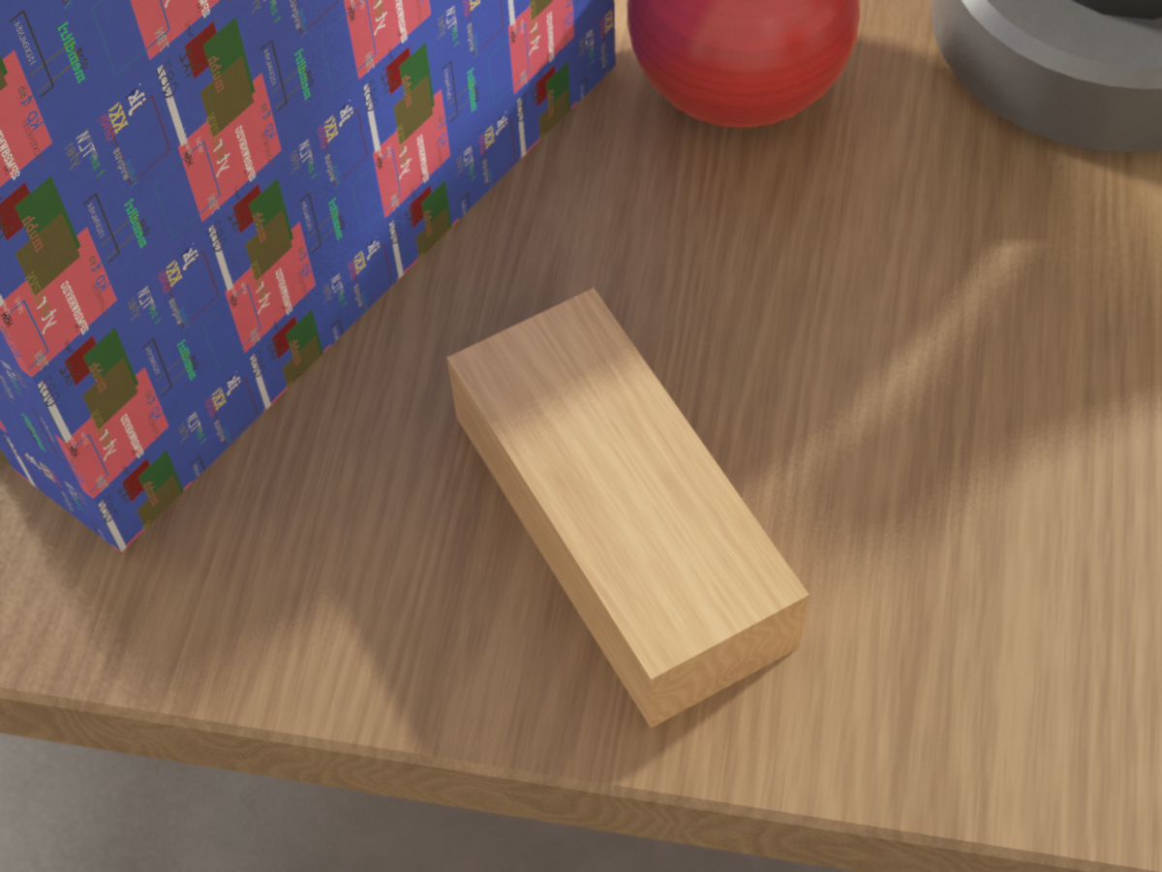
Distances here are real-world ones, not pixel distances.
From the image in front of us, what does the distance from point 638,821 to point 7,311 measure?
194mm

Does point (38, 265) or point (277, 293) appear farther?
point (277, 293)

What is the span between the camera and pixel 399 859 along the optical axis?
48.99 inches

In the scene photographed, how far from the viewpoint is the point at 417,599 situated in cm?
48.0

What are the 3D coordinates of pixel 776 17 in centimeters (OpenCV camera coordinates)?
(5.3, -11.3, 50.9)

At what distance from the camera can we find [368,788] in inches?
18.90

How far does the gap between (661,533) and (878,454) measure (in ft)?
0.248

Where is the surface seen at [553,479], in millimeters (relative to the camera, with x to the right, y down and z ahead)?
(-7, 11, 464)

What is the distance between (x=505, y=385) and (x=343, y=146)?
7.2 cm

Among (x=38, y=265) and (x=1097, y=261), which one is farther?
(x=1097, y=261)

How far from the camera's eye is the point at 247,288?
1.541ft

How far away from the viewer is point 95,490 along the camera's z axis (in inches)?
18.23

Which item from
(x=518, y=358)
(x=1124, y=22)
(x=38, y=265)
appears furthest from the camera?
(x=1124, y=22)

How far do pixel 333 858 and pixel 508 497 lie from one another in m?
0.811

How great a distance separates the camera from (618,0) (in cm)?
58.6

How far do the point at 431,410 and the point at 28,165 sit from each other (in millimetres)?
156

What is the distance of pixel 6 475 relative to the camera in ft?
1.649

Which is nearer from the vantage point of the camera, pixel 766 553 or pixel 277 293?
pixel 766 553

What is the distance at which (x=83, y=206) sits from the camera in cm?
40.0

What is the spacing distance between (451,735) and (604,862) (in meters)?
0.807

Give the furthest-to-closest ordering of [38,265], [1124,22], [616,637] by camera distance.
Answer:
[1124,22]
[616,637]
[38,265]

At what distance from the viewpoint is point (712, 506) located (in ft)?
1.504

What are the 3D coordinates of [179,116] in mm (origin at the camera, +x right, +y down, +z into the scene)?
(-87, -69, 410)
